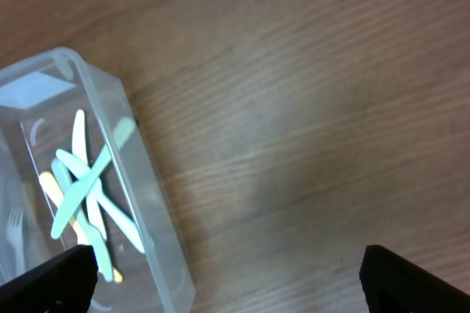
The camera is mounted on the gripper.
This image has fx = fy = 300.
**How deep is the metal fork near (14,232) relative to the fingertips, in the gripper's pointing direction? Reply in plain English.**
Looks like 22.6 centimetres.

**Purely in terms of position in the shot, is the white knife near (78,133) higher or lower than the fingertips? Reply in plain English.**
In the shot, the white knife near (78,133) appears higher than the fingertips.

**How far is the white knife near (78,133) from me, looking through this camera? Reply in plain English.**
Close to 37.5 centimetres.

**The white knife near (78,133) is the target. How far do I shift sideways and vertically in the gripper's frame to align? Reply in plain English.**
You'd move 18.8 centimetres to the left and 6.1 centimetres down.

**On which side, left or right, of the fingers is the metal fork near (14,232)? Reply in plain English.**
Left.

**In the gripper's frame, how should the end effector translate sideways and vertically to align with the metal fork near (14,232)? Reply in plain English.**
Aligning the claw with the metal fork near (14,232) in the gripper's frame takes 27.2 centimetres to the left and 17.7 centimetres down.

